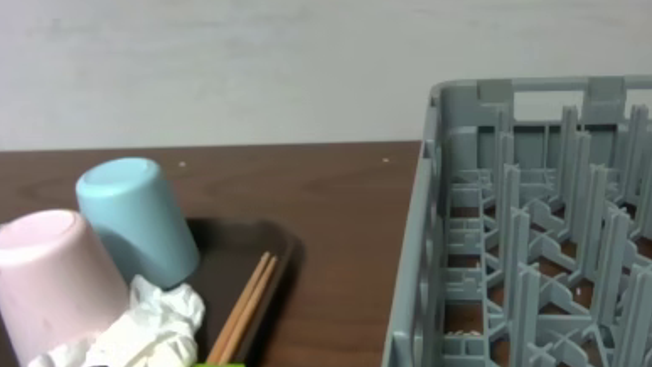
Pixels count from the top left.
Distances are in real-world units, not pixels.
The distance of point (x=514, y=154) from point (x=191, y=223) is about 11.5 inches.
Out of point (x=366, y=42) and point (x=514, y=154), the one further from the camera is point (x=366, y=42).
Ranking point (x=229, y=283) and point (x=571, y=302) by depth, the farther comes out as point (x=229, y=283).
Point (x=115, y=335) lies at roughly 13.5 inches from the camera.
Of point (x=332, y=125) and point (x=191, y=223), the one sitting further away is point (x=332, y=125).
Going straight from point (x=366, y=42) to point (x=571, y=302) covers 14.0 inches.
